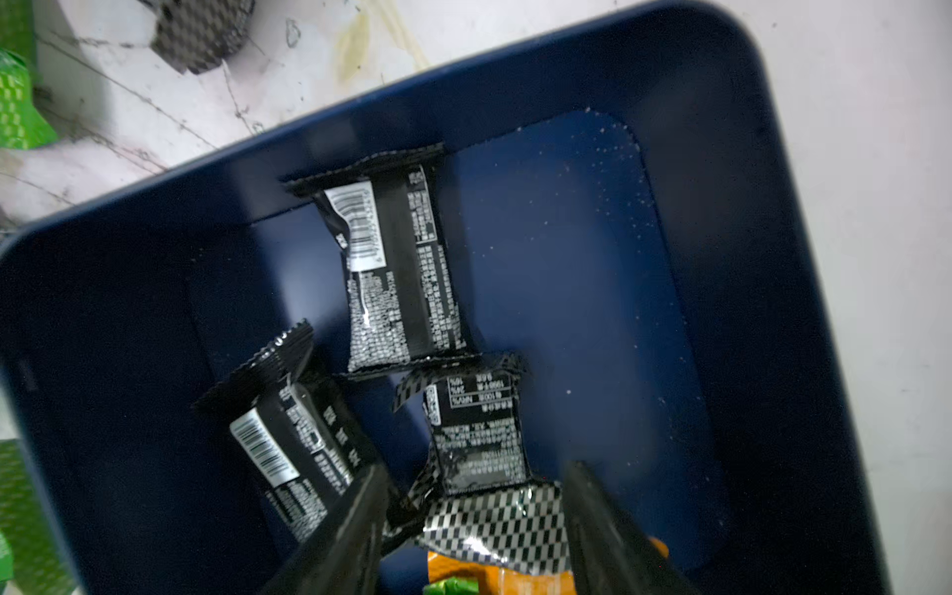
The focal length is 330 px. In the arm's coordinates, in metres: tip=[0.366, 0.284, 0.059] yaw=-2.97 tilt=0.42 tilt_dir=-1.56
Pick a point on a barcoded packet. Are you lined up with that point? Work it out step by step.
Barcoded packet: pixel (395, 268)
Going straight down, the gripper lands at: (468, 443)
Gap right in the image ≈ -0.025 m
Gap up in the image ≈ 0.057 m
Image right, in the arm's axes = (cos(yaw), sin(yaw)) = (cos(-2.97), sin(-2.97)) = (-0.985, -0.171)
Image up, in the arm's axes = (-sin(yaw), cos(yaw)) = (0.171, -0.985)
Move = gap right × image right + gap up × image up = -0.025 × (-0.985, -0.171) + 0.057 × (0.171, -0.985) = (0.034, -0.052) m
Goal = tip + move = (0.366, 0.284) + (0.034, -0.052) = (0.400, 0.232) m
Length of the move = √(0.034² + (-0.052)²) = 0.062 m
Lined up (within 0.02 m)? 0.062 ≥ 0.02, so no
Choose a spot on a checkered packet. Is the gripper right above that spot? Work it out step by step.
Checkered packet: pixel (495, 519)
Going straight down, the gripper lands at: (468, 443)
Gap right in the image ≈ 0.010 m
Gap up in the image ≈ -0.026 m
Image right, in the arm's axes = (cos(yaw), sin(yaw)) = (cos(-2.97), sin(-2.97)) = (-0.985, -0.171)
Image up, in the arm's axes = (-sin(yaw), cos(yaw)) = (0.171, -0.985)
Move = gap right × image right + gap up × image up = 0.010 × (-0.985, -0.171) + (-0.026) × (0.171, -0.985) = (-0.014, 0.024) m
Goal = tip + move = (0.366, 0.284) + (-0.014, 0.024) = (0.352, 0.308) m
Length of the move = √((-0.014)² + 0.024²) = 0.028 m
Lined up (within 0.02 m)? 0.028 ≥ 0.02, so no
